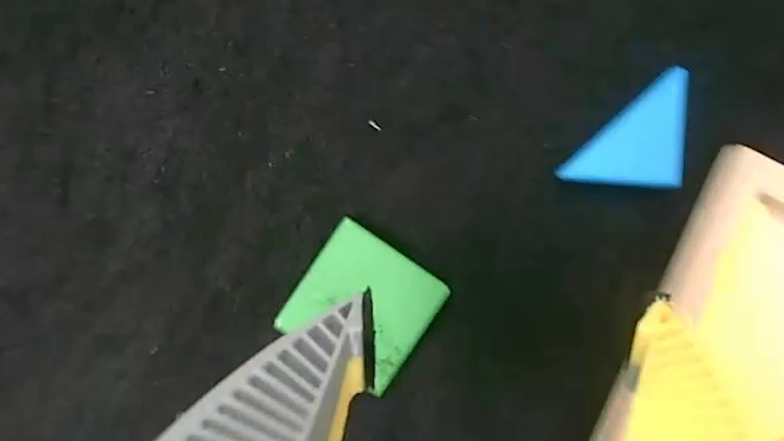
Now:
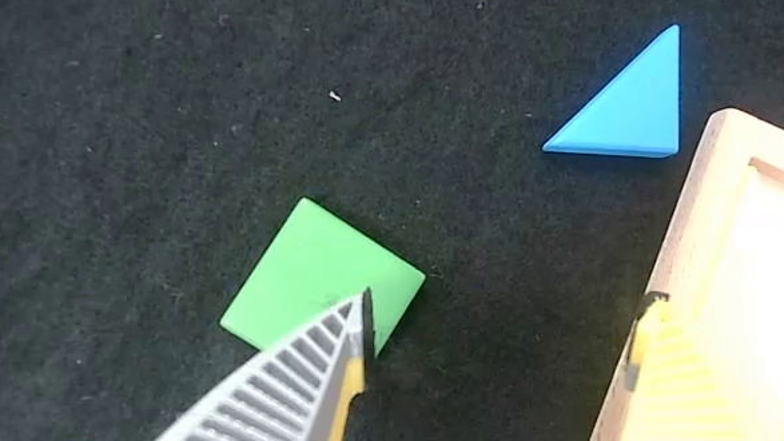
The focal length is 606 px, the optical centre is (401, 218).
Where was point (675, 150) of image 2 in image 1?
[677, 182]
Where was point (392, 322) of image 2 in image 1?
[419, 330]
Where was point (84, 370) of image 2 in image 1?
[158, 359]
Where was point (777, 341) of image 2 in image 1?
[764, 353]
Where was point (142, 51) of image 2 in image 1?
[208, 82]
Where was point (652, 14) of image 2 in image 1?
[665, 52]
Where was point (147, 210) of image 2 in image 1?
[211, 223]
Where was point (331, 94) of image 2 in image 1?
[371, 122]
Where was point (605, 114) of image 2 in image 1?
[616, 146]
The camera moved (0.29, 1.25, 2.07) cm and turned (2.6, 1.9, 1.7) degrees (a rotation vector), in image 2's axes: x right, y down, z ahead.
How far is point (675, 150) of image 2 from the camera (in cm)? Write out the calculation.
In image 1: (677, 182)
Lens distortion: small
Without the rotation = (677, 182) rotated by (-2.6, -1.9, -1.7) degrees = (652, 202)
Disparity in y = 202 - 150 = 52 px
Pixels from centre = 202 - 218 = -16 px
Depth = (focal length · move down - pixels from centre · move ahead) / disparity = (606 · 1.25 - (-16) · 2.07) / 52 = (757.5 - (-33.12)) / 52 = 790.62 / 52 = 15.2 cm
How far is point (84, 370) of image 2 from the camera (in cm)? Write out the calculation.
In image 1: (158, 359)
Lens distortion: small
Without the rotation = (158, 359) rotated by (-2.6, -1.9, -1.7) degrees = (136, 398)
Disparity in x = 136 - 84 = 52 px
Pixels from centre = 136 - 401 = -265 px
Depth = (focal length · move right - pixels from centre · move ahead) / disparity = (606 · 0.29 - (-265) · 2.07) / 52 = (175.74 - (-548.55)) / 52 = 724.29 / 52 = 13.9 cm
